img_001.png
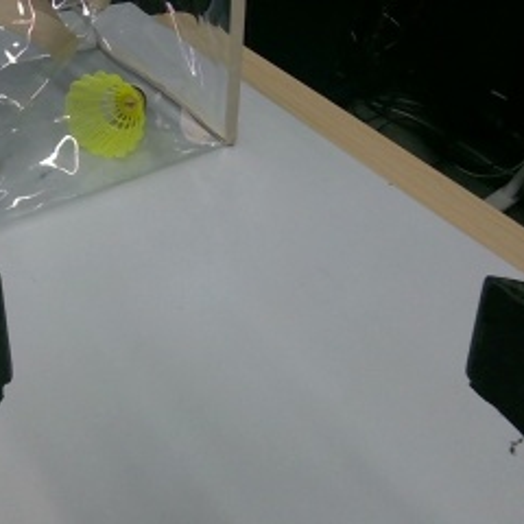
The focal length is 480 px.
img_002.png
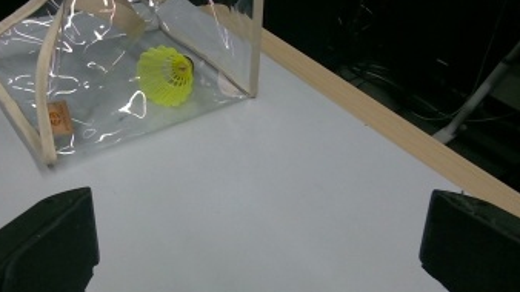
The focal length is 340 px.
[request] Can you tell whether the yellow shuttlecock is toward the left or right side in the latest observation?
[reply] Left.
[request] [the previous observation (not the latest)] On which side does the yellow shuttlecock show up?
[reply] Left.
